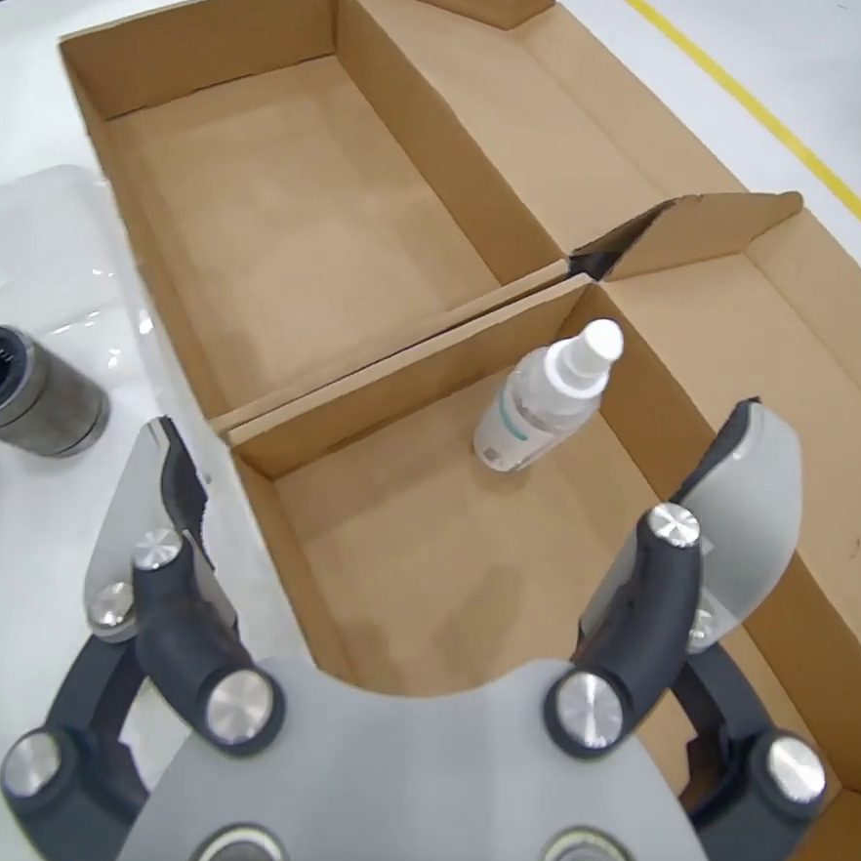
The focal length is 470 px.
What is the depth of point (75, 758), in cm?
6.4
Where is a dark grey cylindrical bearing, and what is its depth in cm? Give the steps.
Location: (50, 411)
Endpoints: (1, 438), (39, 343)
Size in pixels = √((39 − 1)² + (438 − 343)²) = 102 px
True size ≈ 5.1 cm
Depth = focal length × true size / size in pixels = 470 × 5.1 / 102 = 23.5 cm
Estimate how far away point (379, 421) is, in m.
0.280
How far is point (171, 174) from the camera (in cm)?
34.6
